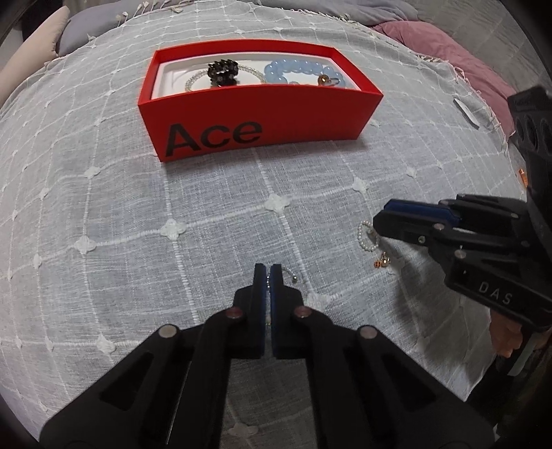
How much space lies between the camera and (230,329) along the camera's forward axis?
7.3 cm

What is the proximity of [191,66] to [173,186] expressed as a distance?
4.37 inches

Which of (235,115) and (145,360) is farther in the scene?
(235,115)

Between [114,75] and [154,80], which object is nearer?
[154,80]

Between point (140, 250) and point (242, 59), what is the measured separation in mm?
178

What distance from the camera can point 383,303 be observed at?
0.403 ft

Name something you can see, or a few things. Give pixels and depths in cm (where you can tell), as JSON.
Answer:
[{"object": "pearl ring", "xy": [366, 237]}, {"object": "beaded earring", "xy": [288, 273], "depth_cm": 12.6}]

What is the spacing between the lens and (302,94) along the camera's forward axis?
12.2 centimetres

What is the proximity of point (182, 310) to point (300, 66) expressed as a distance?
21.1cm

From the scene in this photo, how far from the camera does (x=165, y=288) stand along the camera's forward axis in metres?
0.112

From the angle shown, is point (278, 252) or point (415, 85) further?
point (415, 85)

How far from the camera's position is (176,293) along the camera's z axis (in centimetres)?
11.2

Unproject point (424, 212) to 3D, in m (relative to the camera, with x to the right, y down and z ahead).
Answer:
(0.103, -0.003, 0.112)

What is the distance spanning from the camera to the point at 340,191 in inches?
6.08

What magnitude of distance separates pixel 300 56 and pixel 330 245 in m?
0.178

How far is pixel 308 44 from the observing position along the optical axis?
0.517 feet

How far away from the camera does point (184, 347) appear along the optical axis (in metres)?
0.065

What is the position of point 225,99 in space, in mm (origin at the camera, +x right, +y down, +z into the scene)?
(-25, -71, 113)
